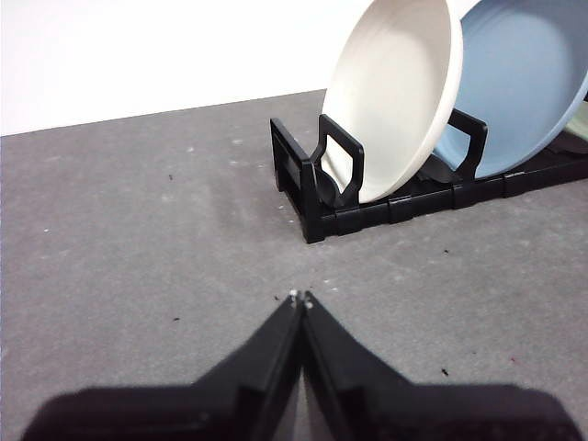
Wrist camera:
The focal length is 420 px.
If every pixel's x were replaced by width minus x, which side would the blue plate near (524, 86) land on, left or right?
left
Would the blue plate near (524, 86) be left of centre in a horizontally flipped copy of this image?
yes
